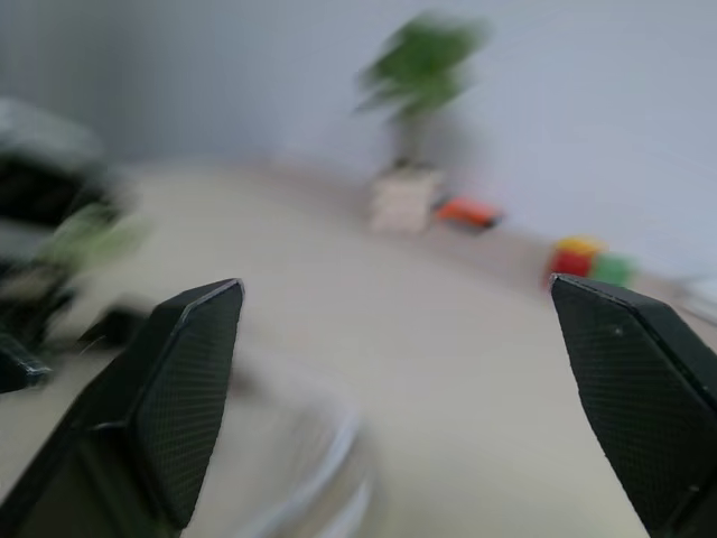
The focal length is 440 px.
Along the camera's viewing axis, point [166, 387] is 2.5 inches out.
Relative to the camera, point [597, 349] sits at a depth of 3.2 inches.
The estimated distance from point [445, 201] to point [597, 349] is 26.5 inches.
